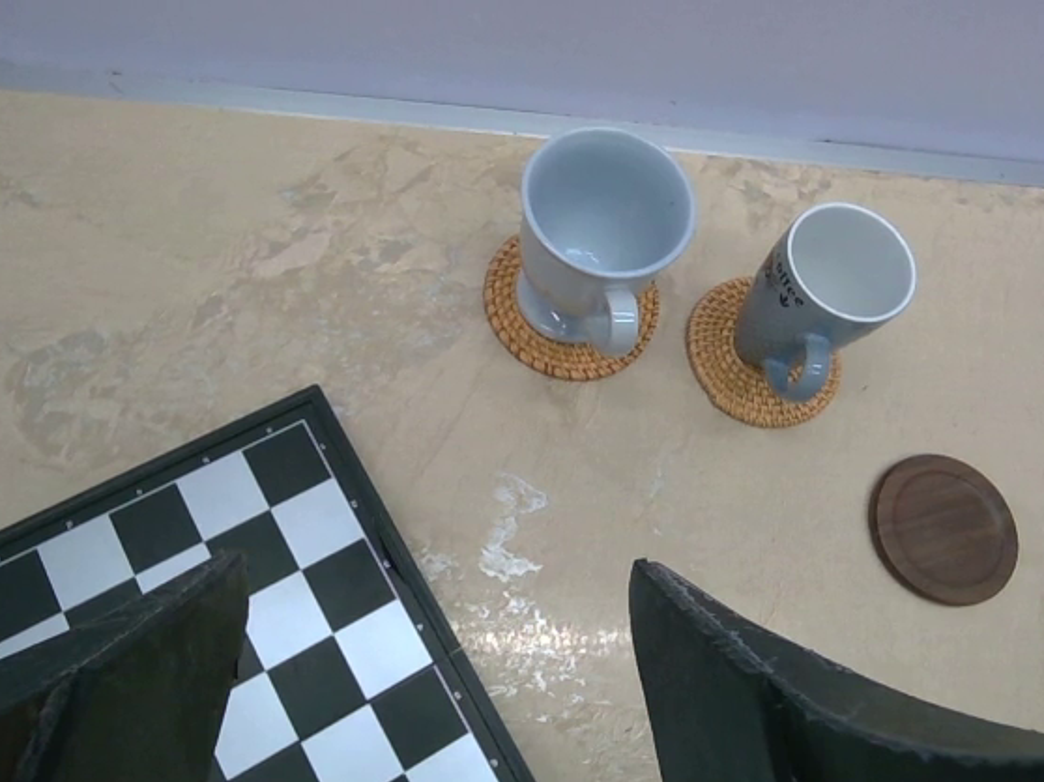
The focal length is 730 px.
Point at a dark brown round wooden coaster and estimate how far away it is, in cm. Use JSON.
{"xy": [945, 537], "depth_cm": 42.0}
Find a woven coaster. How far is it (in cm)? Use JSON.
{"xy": [560, 360], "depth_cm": 42.9}
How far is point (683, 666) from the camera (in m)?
0.11
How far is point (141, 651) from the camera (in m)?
0.10
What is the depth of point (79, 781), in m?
0.08
